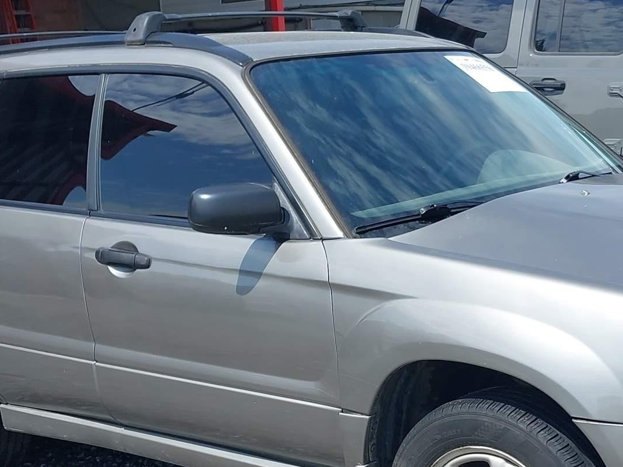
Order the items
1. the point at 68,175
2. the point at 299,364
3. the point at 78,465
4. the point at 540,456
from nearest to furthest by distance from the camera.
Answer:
the point at 540,456 < the point at 299,364 < the point at 68,175 < the point at 78,465

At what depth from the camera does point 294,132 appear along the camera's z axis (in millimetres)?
3908

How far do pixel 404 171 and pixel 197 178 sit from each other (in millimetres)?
718

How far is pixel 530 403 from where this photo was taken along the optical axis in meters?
3.26

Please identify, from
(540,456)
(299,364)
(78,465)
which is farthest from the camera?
(78,465)

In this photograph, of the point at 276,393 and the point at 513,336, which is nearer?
the point at 513,336

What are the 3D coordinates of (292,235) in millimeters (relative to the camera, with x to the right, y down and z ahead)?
(-57, 9, 3735)

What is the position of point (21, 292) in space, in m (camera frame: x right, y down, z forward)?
(-1.13, 0.23, 4.63)

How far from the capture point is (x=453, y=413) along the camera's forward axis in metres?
3.33

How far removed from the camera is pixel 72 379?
4.52 metres

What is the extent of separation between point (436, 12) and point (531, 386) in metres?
5.21

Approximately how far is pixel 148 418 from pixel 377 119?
4.46 ft

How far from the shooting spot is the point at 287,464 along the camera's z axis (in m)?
3.87

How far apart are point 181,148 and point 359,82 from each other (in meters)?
0.68

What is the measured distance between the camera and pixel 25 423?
4839mm

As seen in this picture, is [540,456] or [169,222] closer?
[540,456]

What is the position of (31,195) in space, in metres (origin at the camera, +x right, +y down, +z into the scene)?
(-1.09, -0.14, 4.68)

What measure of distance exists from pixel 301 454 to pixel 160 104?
139 centimetres

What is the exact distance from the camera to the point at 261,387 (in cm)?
384

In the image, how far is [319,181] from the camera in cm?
378

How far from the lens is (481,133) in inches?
170

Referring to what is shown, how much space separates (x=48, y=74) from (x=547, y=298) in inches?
97.2
